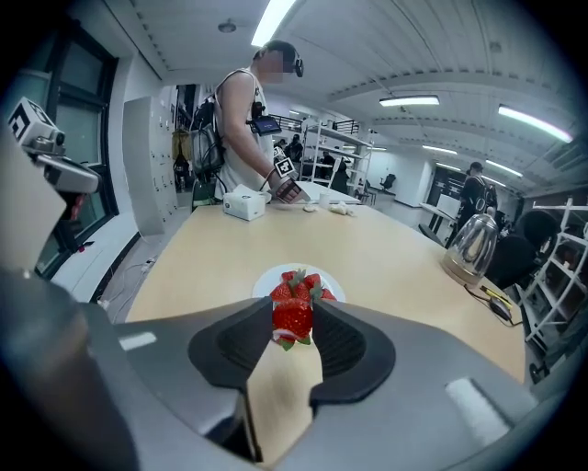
<question>What distance is pixel (x=363, y=177) from the camera at? (Unit: centimeters) A rough figure will do. Tell me briefly.</question>
<answer>Estimated at 386 centimeters.</answer>
<question>Estimate the camera's range to the white plate at pixel (x=265, y=281). (Unit: centimeters) A rough figure will do. Tell me briefly.</question>
<answer>I'd say 23 centimeters.</answer>
<question>please estimate depth for the red strawberry at pixel (x=292, y=320)
(Unit: centimeters) A rough figure will do. Tell me briefly.</question>
<answer>Looks like 10 centimeters.</answer>
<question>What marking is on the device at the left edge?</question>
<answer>It has a black-and-white square marker pattern on it.</answer>
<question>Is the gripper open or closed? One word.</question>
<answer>Open</answer>
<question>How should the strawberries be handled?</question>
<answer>Grip gently to avoid crushing them.</answer>
